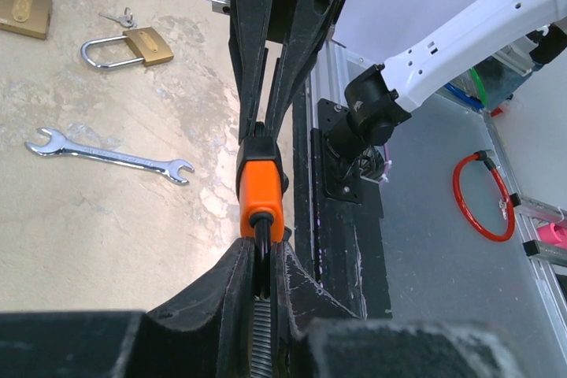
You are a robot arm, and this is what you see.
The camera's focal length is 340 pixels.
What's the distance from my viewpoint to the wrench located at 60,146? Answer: 363 millimeters.
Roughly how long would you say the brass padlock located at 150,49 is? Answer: 113 millimeters.
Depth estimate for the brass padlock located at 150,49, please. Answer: 470 millimeters.
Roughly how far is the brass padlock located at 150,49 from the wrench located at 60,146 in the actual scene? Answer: 192 millimeters.
